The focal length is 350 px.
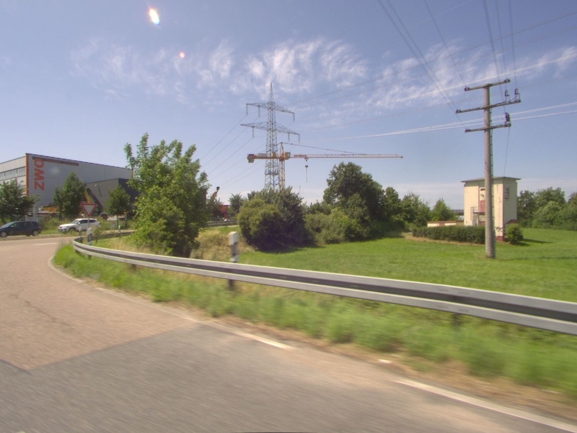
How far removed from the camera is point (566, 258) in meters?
35.9

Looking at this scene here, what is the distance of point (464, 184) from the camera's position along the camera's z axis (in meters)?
65.3

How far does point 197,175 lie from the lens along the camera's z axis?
26866mm

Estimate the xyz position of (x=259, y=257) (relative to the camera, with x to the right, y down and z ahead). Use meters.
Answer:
(-3.07, 4.20, 37.55)

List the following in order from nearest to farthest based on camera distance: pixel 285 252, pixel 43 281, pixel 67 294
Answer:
pixel 67 294 < pixel 43 281 < pixel 285 252

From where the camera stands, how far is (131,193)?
6896cm

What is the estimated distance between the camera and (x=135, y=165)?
25.6 m

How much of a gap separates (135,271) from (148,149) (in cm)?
1910

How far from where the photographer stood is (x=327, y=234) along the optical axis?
58.7 metres

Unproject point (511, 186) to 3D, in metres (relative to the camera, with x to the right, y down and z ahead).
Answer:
(37.41, -4.83, 61.23)

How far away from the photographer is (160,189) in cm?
2493

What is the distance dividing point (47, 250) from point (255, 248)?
2484cm

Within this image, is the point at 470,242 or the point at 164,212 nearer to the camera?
the point at 164,212

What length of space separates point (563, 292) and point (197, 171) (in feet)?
71.5

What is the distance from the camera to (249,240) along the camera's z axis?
43.2 metres

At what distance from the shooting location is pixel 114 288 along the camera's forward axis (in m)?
8.17

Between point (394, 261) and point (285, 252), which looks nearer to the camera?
point (394, 261)

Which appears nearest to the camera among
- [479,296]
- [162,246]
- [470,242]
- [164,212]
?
[479,296]

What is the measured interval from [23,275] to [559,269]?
105 ft

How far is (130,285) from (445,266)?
24006mm

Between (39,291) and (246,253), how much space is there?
31.5 metres

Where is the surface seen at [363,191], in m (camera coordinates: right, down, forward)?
(15.83, -4.99, 75.95)

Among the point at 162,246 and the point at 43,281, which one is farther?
the point at 162,246
